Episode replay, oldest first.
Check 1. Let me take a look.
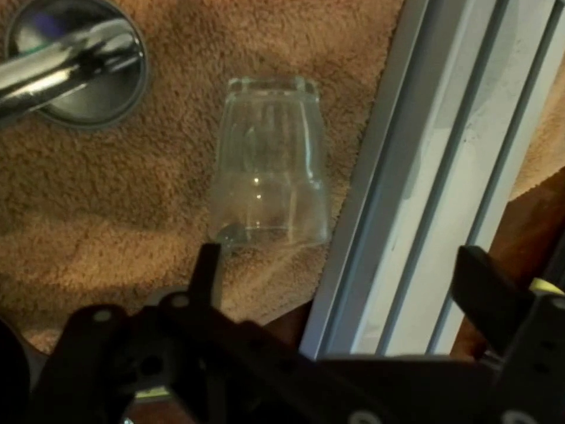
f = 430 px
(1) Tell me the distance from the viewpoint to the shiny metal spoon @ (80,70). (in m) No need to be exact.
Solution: About 0.14 m from the camera.
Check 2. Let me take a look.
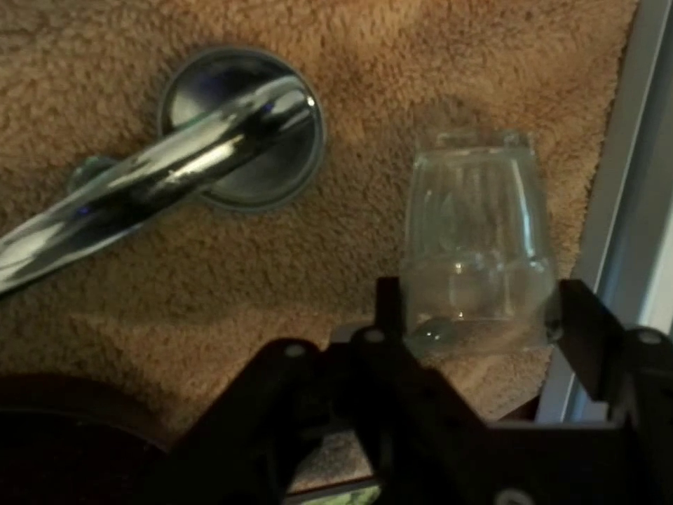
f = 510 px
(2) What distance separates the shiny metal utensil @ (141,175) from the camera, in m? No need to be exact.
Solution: Maybe 0.13 m.
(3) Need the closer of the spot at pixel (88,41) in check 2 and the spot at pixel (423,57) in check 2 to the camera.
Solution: The spot at pixel (88,41) in check 2 sits closer.
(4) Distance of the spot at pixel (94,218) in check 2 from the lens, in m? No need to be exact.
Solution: About 0.13 m.
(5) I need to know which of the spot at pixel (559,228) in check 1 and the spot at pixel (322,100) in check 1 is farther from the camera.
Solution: The spot at pixel (559,228) in check 1, I'd say.
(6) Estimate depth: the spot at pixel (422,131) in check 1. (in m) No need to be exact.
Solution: 0.20 m, roughly.
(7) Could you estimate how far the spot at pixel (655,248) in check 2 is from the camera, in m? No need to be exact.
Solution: Looks like 0.17 m.
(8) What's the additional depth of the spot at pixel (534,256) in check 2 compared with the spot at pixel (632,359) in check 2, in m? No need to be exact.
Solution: 0.04 m farther.
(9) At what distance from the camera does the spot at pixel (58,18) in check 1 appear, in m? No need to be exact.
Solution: 0.14 m or so.
